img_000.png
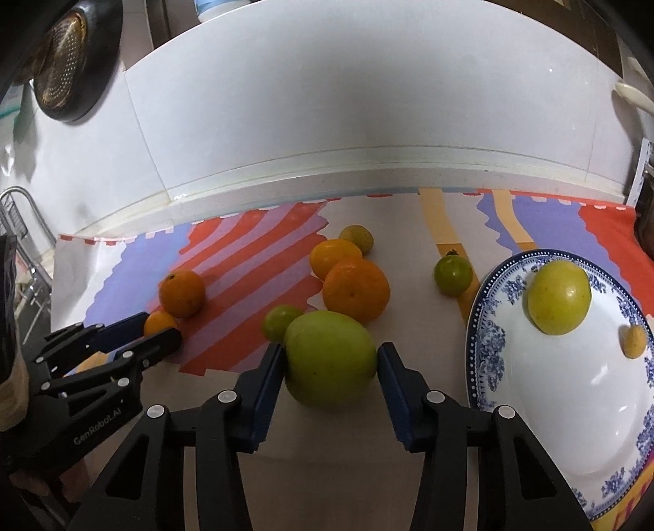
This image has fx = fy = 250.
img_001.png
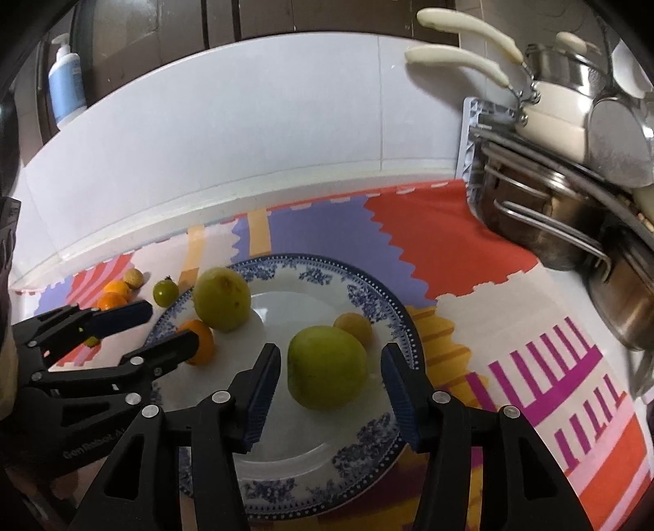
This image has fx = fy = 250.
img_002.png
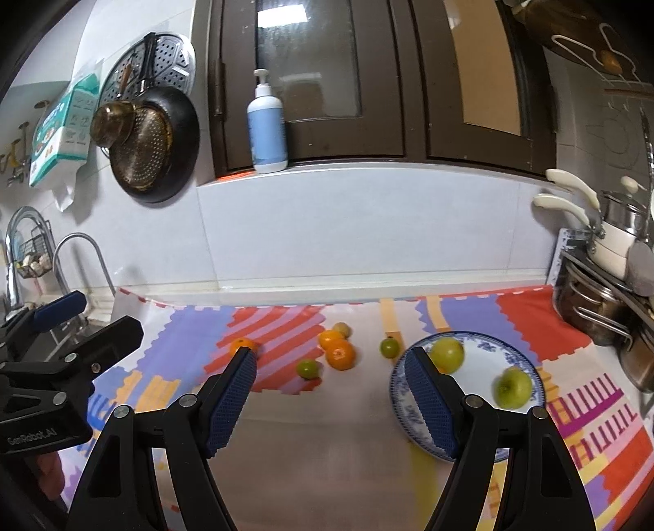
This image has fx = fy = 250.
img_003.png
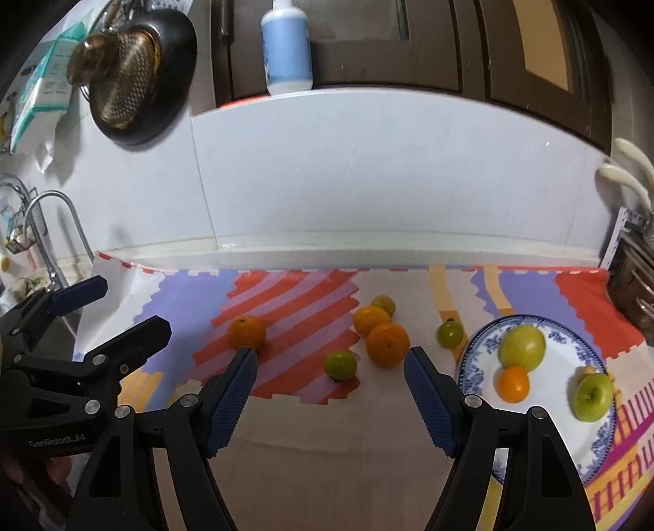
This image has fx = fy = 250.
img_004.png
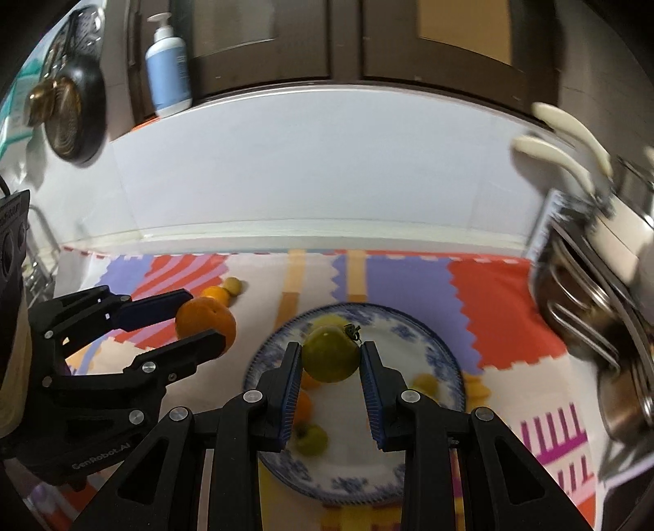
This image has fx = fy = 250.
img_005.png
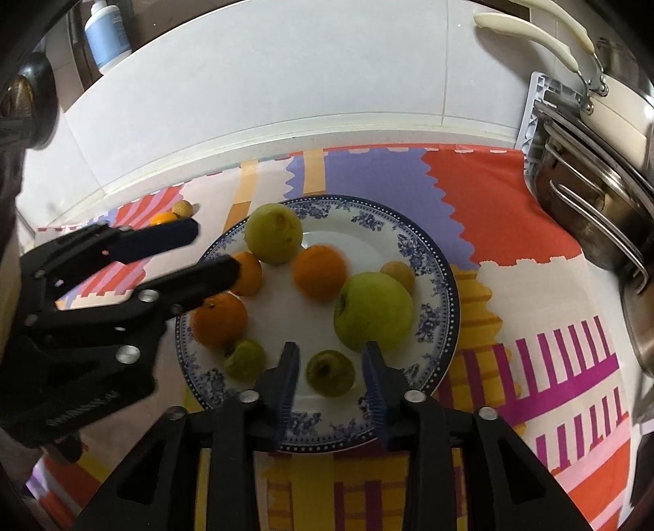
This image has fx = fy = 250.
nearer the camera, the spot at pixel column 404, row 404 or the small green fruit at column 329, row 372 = The spot at pixel column 404, row 404
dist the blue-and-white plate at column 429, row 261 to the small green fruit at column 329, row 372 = 12 cm
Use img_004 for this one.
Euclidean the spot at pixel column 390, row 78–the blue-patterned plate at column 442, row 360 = 37 cm
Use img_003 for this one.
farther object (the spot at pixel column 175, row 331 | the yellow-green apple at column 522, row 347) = The spot at pixel column 175, row 331
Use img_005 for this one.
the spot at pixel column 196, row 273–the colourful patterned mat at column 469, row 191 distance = 28 cm
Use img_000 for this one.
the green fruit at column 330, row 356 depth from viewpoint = 10 cm
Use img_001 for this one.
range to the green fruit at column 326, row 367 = 11 cm
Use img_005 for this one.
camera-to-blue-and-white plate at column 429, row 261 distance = 18 cm
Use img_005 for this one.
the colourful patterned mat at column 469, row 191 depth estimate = 25 cm
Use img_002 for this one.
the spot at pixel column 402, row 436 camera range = 23 cm
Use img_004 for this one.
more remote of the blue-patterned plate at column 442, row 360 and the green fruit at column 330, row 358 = The blue-patterned plate
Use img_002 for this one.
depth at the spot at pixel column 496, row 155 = 38 cm
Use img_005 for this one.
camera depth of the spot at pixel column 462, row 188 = 25 cm
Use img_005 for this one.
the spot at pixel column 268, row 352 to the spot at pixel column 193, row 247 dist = 16 cm
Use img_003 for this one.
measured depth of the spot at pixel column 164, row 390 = 20 cm
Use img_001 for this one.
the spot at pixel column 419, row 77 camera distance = 24 cm
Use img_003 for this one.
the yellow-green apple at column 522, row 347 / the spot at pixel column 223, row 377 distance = 24 cm
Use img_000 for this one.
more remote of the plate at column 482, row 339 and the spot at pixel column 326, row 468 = The plate at column 482, row 339
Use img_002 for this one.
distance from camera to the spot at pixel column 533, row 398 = 22 cm
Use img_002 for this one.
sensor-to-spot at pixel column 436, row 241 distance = 41 cm
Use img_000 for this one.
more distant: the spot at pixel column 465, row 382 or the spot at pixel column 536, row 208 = The spot at pixel column 536, row 208
